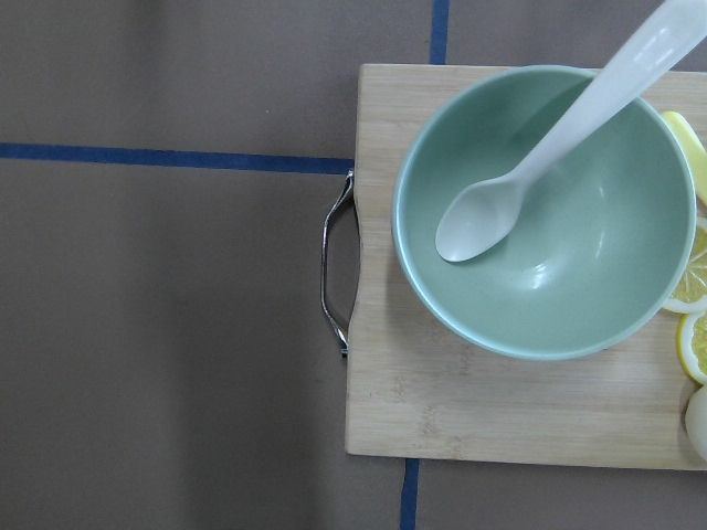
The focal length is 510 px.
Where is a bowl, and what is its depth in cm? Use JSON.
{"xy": [590, 262], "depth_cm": 27.3}
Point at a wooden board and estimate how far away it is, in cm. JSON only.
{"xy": [431, 396], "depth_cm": 31.4}
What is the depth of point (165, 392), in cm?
33.6
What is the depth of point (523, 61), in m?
0.318
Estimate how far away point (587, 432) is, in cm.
31.3
